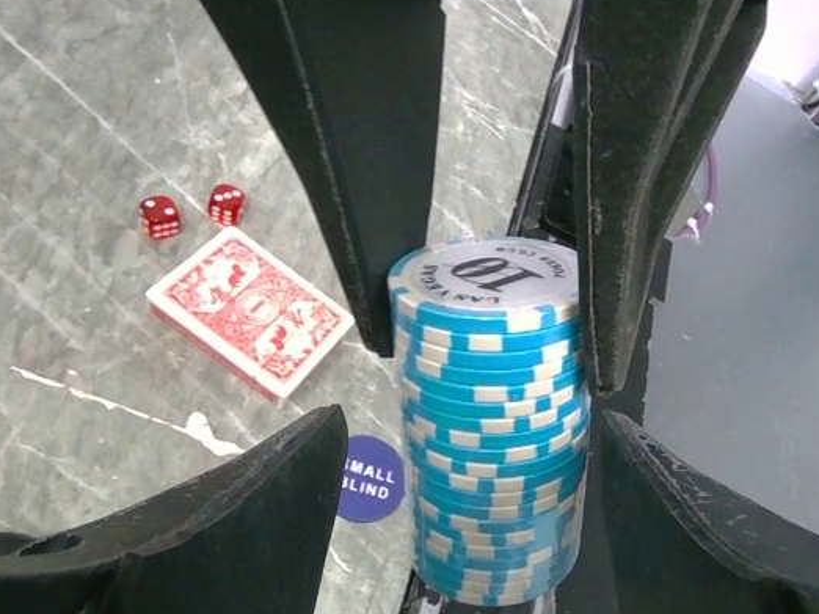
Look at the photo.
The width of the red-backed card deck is 9.0 centimeters.
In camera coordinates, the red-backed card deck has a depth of 36.6 centimeters.
